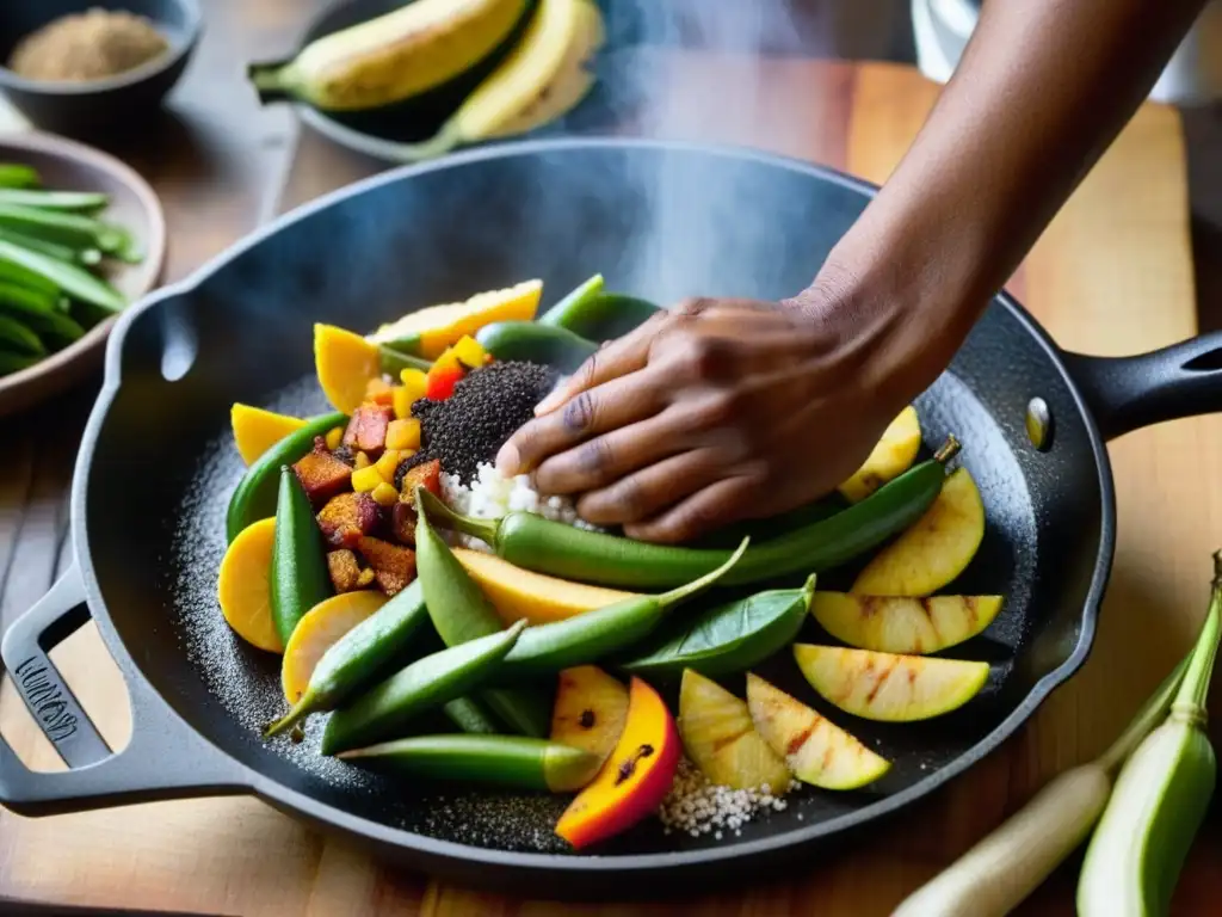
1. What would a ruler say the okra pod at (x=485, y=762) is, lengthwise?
3 inches
